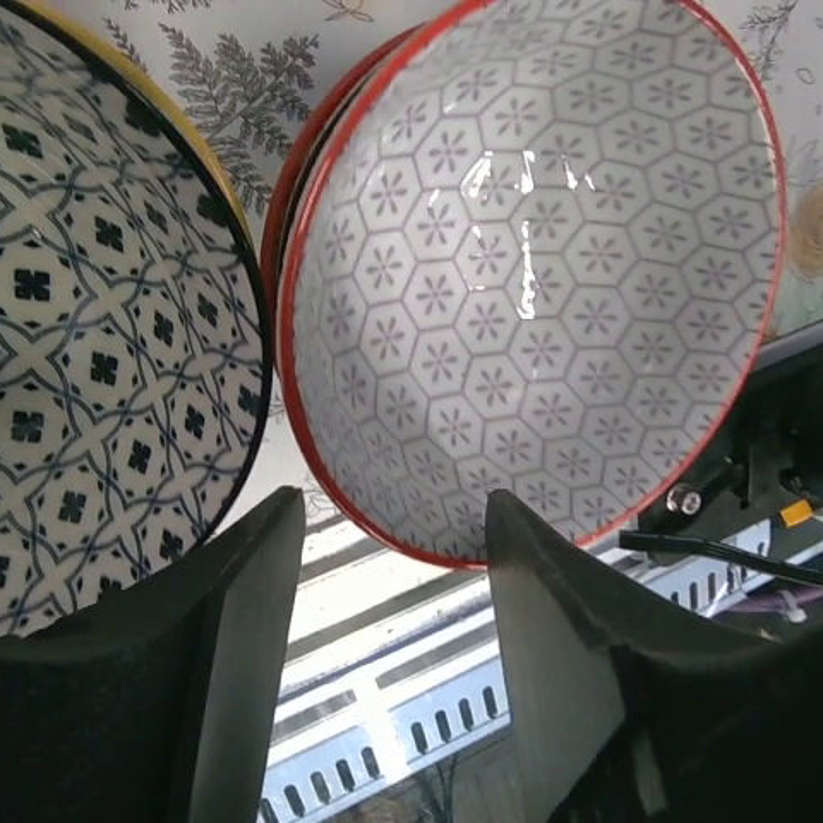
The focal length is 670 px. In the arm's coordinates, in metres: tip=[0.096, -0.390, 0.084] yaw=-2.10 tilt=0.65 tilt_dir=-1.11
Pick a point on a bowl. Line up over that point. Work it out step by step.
Bowl: pixel (535, 252)
Spot straight below the gripper: (391, 504)
Gap right in the picture ≈ 0.052 m
Gap up in the picture ≈ 0.050 m
Picture right, in the arm's axes = (cos(yaw), sin(yaw)) = (cos(-2.10), sin(-2.10)) = (-0.505, -0.863)
Picture up, in the arm's axes = (-sin(yaw), cos(yaw)) = (0.863, -0.505)
Move = gap right · picture right + gap up · picture up = 0.052 · (-0.505, -0.863) + 0.050 · (0.863, -0.505) = (0.017, -0.070) m
New position = tip + move = (0.096, -0.390) + (0.017, -0.070) = (0.113, -0.460) m
Length of the move = √(0.017² + (-0.070)²) = 0.072 m
Lined up already (within 0.02 m)? 0.072 ≥ 0.02, so no
